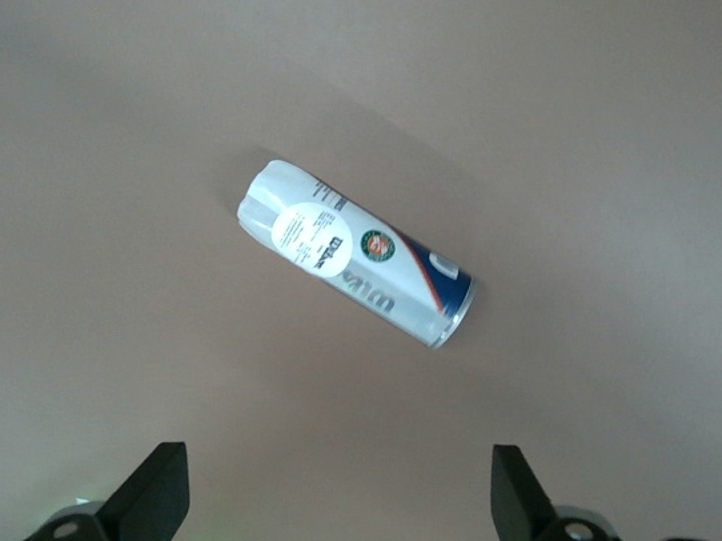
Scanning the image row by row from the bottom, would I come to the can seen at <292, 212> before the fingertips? No.
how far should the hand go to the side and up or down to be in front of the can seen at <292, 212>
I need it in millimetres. Left 57 millimetres / up 94 millimetres.
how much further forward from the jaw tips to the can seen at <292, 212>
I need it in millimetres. 278 millimetres.
